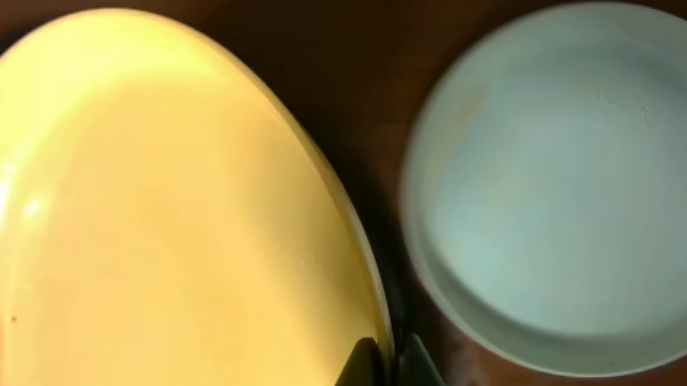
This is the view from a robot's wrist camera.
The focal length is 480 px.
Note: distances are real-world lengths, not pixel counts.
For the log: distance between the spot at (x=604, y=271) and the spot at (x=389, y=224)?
4.5 inches
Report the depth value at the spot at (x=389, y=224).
10.1 inches
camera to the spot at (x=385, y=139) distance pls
10.0 inches
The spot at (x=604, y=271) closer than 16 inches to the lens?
yes
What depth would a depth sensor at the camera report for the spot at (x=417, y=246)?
9.7 inches
